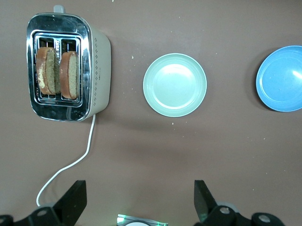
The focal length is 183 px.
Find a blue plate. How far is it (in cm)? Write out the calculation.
Pixel: (283, 77)
Edges: (278, 49), (278, 111)
Apparent span = 111 - 49 = 62 px
Actual span ≈ 19.0 cm
Distance from the camera = focal length * actual span / apparent span = 183 * 19.0 / 62 = 56.1 cm
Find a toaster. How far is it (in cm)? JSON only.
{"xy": [99, 61], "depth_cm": 47.4}
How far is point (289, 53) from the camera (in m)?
0.550
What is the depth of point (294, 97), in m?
0.571
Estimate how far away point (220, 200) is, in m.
0.667
